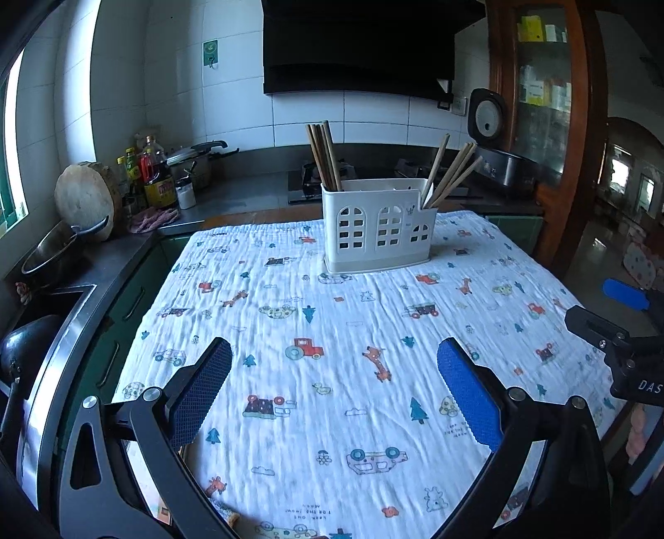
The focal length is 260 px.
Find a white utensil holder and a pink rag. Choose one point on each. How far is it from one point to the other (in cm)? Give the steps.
White utensil holder: at (377, 227), depth ≈ 39.0 cm
Pink rag: at (150, 217), depth ≈ 64.3 cm
Offset in the image plane ≈ 65.3 cm
Depth offset = 64.3 − 39.0 = 25.3 cm
Distance = √(offset in the image plane² + depth offset²) = √(65.3² + 25.3²) = 70.0 cm
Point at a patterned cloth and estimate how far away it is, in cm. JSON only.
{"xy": [335, 429], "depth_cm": 21.4}
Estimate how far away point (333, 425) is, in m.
0.218
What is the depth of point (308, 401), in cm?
24.0
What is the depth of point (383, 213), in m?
0.378
